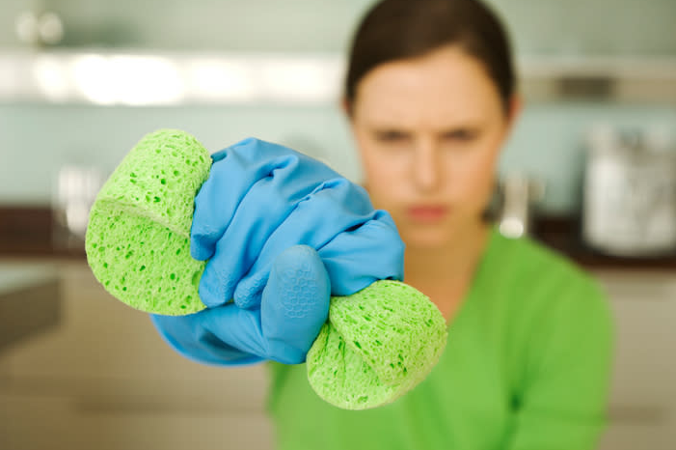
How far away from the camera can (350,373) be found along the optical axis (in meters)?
0.21

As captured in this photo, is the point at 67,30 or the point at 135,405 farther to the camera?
the point at 67,30

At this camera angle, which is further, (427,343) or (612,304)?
(612,304)

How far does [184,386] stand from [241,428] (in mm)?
157

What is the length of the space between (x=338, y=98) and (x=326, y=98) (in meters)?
0.06

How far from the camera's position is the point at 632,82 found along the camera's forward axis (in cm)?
148

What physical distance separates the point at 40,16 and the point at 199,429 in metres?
1.16

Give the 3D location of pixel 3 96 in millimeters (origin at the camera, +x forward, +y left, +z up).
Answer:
(1648, 981, 378)

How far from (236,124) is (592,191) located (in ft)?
3.37

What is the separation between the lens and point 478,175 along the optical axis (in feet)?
1.65

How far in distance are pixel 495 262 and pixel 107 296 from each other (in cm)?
89

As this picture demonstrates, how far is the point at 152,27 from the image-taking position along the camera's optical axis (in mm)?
1689

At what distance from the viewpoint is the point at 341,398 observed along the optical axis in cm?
20

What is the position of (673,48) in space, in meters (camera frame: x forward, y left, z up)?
(1.67, -1.00, 0.53)

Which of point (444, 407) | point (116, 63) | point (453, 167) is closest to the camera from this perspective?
point (453, 167)

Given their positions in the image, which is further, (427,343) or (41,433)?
(41,433)

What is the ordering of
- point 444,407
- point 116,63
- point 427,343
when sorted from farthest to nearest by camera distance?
1. point 116,63
2. point 444,407
3. point 427,343

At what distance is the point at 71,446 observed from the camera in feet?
4.13

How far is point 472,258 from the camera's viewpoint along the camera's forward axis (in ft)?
2.33

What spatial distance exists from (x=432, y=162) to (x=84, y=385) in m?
1.13

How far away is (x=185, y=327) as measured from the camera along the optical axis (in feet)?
0.92

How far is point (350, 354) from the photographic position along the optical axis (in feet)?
0.70

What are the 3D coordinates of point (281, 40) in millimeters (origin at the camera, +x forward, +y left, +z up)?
(1709, 173, 563)
